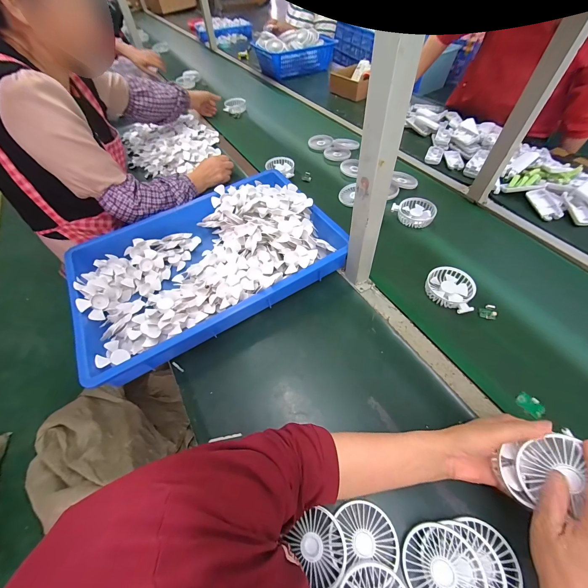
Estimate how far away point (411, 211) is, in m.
0.690
